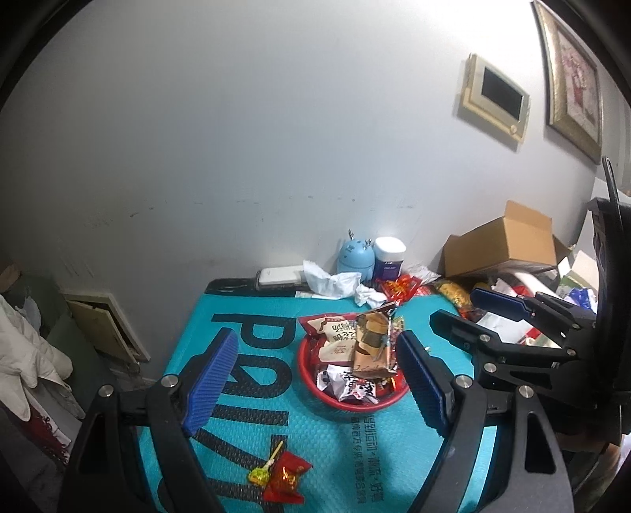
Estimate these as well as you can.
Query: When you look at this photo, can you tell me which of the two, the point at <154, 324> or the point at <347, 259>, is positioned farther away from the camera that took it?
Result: the point at <154, 324>
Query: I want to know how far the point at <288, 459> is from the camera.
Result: 23.0 centimeters
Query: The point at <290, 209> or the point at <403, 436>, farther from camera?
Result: the point at <290, 209>
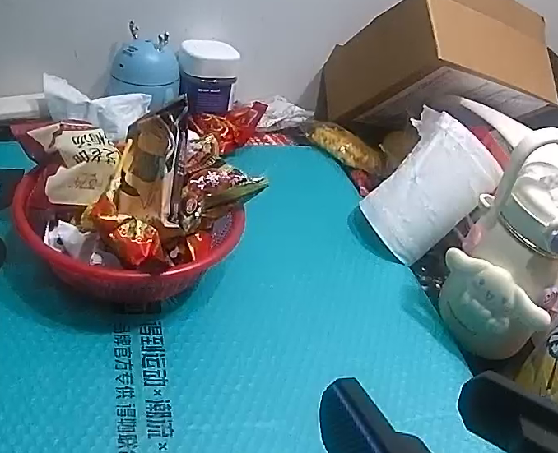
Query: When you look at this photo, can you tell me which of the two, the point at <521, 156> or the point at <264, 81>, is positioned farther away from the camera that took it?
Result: the point at <264, 81>
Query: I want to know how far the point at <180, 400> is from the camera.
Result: 30.8 centimeters
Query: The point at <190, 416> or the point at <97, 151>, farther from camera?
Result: the point at <97, 151>
